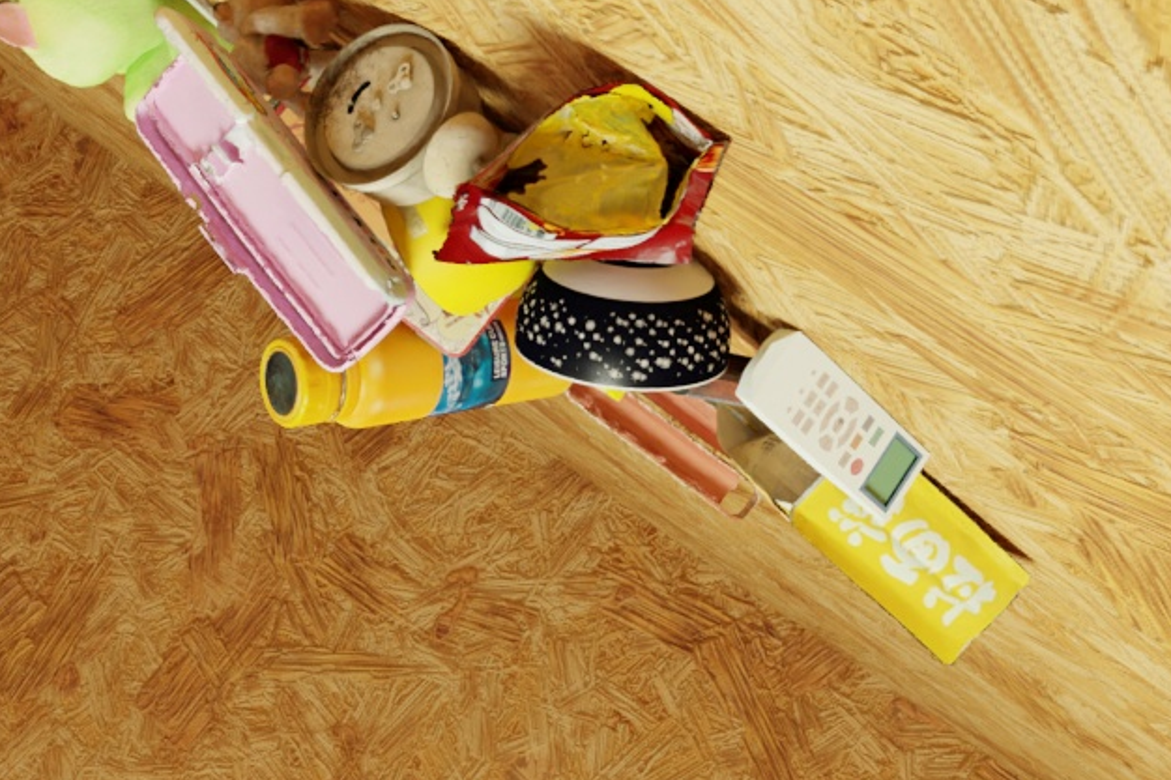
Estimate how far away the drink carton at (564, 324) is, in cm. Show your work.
Edges: (515, 327), (623, 386)
Actual size ≈ 9.4 cm
Apparent size = sqrt((623 - 515)^2 + (386 - 327)^2) = 123 px
Focal length ≈ 1720 px
Distance = focal length * actual size / apparent size = 1720 * 9.4 / 123 = 131.4 cm
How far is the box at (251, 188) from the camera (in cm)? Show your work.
Edges: (155, 25), (403, 317)
Actual size ≈ 21.1 cm
Apparent size = sqrt((403 - 155)^2 + (317 - 25)^2) = 383 px
Distance = focal length * actual size / apparent size = 1720 * 21.1 / 383 = 94.8 cm
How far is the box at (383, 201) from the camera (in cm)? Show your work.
Edges: (277, 42), (463, 349)
Actual size ≈ 23.4 cm
Apparent size = sqrt((463 - 277)^2 + (349 - 42)^2) = 359 px
Distance = focal length * actual size / apparent size = 1720 * 23.4 / 359 = 112.1 cm
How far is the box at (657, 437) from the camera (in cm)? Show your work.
Edges: (576, 385), (750, 512)
Actual size ≈ 16.9 cm
Apparent size = sqrt((750 - 576)^2 + (512 - 385)^2) = 215 px
Distance = focal length * actual size / apparent size = 1720 * 16.9 / 215 = 135.2 cm
